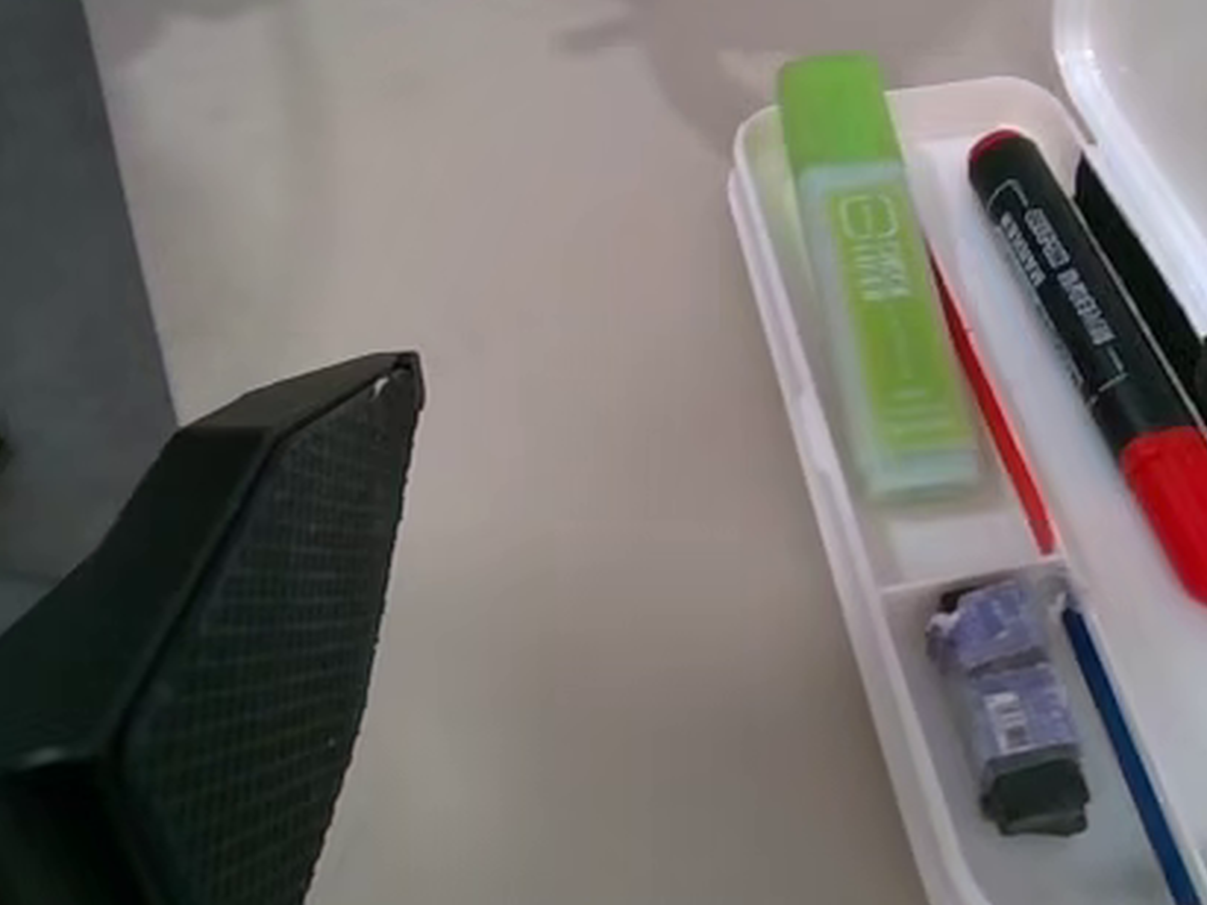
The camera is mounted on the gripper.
Prompt: 0.5 inches: is the green marker seen at (870, 277) wider than that? Reply YES or NO.
Response: YES

Prompt: How far does the camera sit from the small dark stub (inches)? Roughly is fine.
Response: 8 inches

Prompt: How far are the small dark stub and the red marker seen at (1108, 368) from each other (inches)? Roughly is fine.
Response: 3 inches

